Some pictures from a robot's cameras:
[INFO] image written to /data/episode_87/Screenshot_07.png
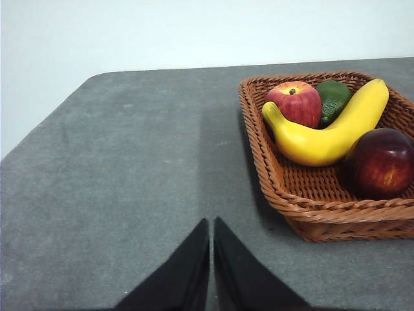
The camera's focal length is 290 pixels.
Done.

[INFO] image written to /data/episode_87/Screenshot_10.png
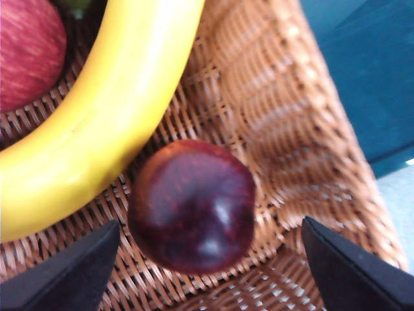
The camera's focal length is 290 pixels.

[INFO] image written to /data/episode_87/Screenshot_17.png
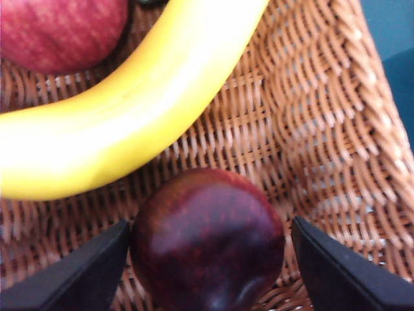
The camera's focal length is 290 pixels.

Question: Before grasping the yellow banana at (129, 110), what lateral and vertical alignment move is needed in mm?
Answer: left by 35 / up by 46

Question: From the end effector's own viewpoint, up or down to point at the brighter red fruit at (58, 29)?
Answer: up

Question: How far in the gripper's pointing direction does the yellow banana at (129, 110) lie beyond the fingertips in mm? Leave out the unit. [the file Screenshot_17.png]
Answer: 16

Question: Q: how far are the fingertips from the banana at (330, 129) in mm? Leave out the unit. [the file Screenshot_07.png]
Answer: 238

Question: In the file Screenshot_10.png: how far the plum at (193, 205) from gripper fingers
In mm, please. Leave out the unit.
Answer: 16

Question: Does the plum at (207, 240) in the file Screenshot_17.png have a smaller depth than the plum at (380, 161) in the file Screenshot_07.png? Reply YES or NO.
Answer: YES

